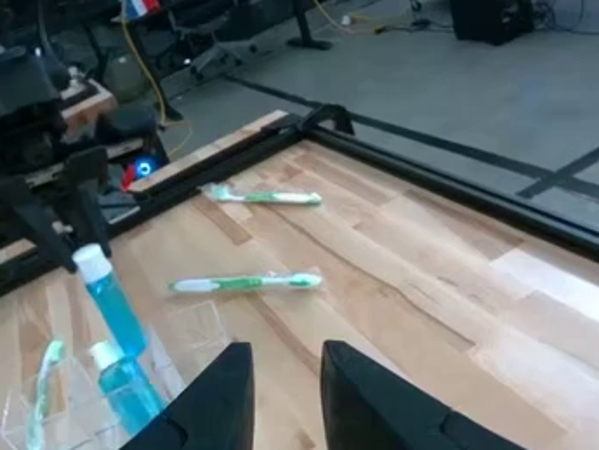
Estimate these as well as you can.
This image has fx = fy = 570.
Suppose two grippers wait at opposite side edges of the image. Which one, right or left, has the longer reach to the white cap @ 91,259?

right

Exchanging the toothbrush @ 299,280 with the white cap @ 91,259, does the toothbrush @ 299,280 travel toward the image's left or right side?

left

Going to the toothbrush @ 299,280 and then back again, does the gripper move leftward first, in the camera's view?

no

